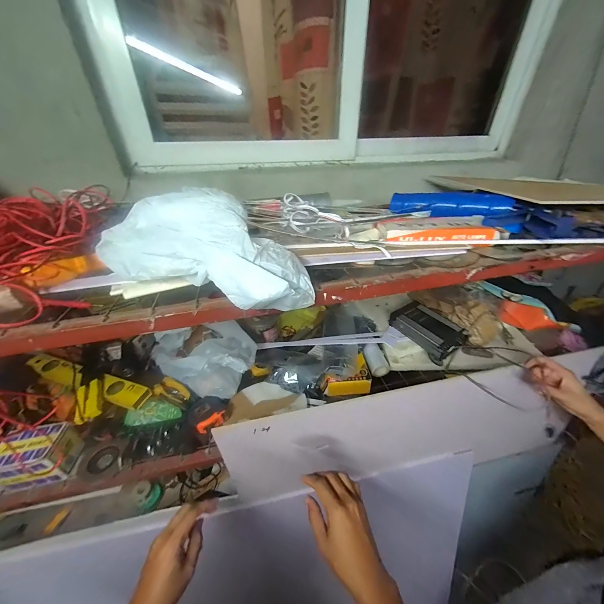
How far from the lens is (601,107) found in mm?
878

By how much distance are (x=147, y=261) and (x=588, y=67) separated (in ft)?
4.021

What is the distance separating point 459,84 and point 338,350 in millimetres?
977

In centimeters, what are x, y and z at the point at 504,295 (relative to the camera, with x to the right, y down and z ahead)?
(60.8, -1.9, 77.1)

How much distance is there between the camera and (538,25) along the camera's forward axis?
0.708m

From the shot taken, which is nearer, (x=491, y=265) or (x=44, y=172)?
(x=491, y=265)

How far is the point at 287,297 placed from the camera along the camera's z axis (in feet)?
1.011

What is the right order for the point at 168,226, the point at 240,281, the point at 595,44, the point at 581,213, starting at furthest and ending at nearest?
the point at 595,44
the point at 581,213
the point at 168,226
the point at 240,281

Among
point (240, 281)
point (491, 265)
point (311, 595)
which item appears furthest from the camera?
point (311, 595)

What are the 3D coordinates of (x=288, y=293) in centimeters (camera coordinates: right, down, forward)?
(-1.6, -0.9, 30.1)

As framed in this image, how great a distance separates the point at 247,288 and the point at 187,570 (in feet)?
1.463

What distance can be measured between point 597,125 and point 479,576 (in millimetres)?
1820

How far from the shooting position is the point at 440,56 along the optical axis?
84.0 centimetres

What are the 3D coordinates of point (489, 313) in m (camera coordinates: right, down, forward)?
(0.534, 0.033, 0.730)

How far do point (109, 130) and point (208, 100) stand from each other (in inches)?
12.46

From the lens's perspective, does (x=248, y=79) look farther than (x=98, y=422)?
Yes

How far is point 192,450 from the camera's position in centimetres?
55.3

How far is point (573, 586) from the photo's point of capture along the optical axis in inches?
22.64

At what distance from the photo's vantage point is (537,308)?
73.3 cm

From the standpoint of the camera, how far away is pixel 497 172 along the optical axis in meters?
0.872

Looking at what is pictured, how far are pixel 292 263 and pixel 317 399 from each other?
44.4 centimetres

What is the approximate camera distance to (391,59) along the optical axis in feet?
2.524
